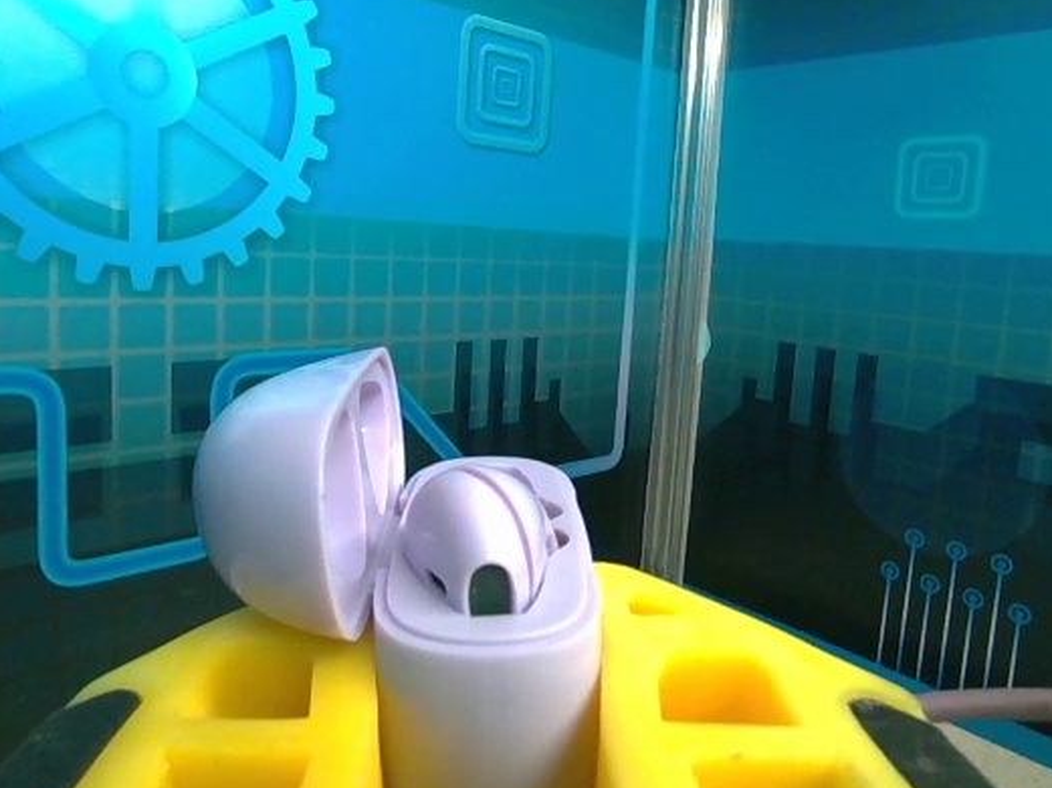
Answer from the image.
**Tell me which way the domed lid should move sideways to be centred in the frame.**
Right.

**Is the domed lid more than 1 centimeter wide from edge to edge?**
Yes.

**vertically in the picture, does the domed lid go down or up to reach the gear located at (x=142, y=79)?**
Up.

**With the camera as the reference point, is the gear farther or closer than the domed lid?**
Farther.

